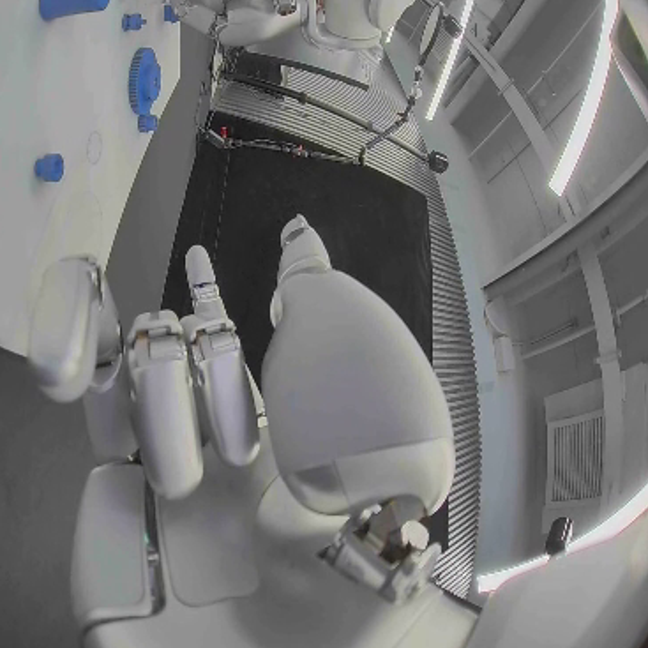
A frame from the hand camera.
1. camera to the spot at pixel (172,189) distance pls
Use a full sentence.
The spot at pixel (172,189) sits 40.0 cm from the camera.
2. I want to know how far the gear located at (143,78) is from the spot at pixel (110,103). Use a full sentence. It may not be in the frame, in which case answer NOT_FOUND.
In the real scene, the gear located at (143,78) and the spot at pixel (110,103) are separated by 5.0 cm, point to point.
